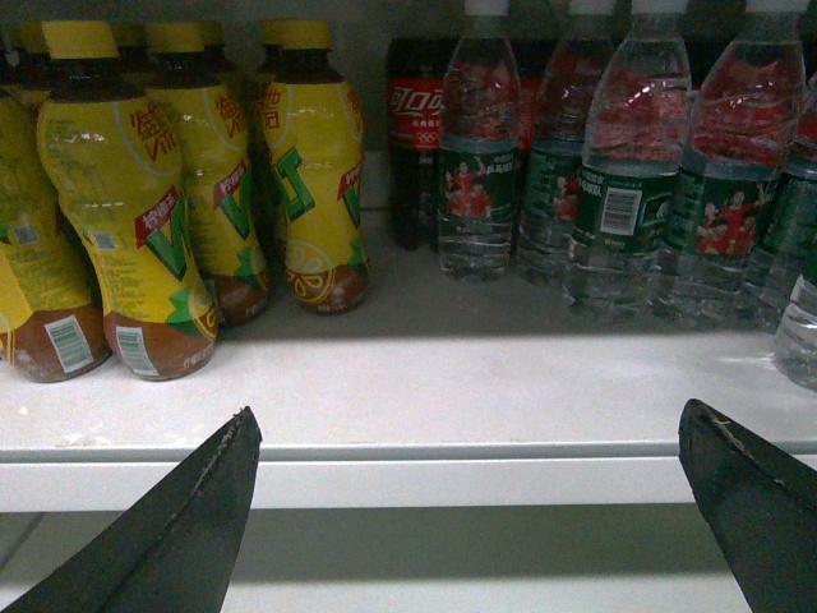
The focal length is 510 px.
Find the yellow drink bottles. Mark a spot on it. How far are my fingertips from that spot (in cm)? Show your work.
Where the fingertips would meet: at (466, 436), depth ≈ 10.0 cm
Yellow drink bottles: at (128, 229), depth ≈ 27.4 cm
Forward = object depth - fingertip depth = 27.4 - 10.0 = 17.4 cm
Right of the fingertips ≈ -16.9 cm
Down from the fingertips ≈ -7.3 cm
Total distance = √(forward² + right² + down²) = √(17.4² + (-16.9)² + (-7.3)²) = 25.3 cm
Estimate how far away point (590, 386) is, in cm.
33.3
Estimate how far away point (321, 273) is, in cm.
37.8
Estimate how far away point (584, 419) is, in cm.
30.5
